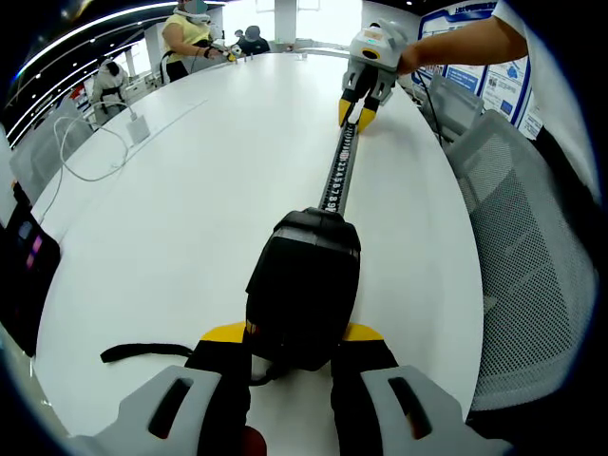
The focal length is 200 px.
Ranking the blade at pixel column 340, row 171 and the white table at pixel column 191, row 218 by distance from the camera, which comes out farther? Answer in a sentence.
Between the blade at pixel column 340, row 171 and the white table at pixel column 191, row 218, the greater distance from the camera belongs to the blade.

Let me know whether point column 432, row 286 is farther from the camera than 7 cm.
Yes

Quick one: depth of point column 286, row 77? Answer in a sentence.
The z-distance from the camera to point column 286, row 77 is 56.2 cm.

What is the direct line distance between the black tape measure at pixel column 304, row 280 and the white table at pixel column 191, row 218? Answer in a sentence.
A straight line from the black tape measure at pixel column 304, row 280 to the white table at pixel column 191, row 218 would be 17.5 cm long.

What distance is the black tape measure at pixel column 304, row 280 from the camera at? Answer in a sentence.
The black tape measure at pixel column 304, row 280 has a depth from the camera of 7.3 cm.

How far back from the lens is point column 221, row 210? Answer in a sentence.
The estimated depth of point column 221, row 210 from the camera is 20.3 cm.

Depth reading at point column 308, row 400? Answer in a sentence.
Seen from the camera, point column 308, row 400 lies at a depth of 10.4 cm.

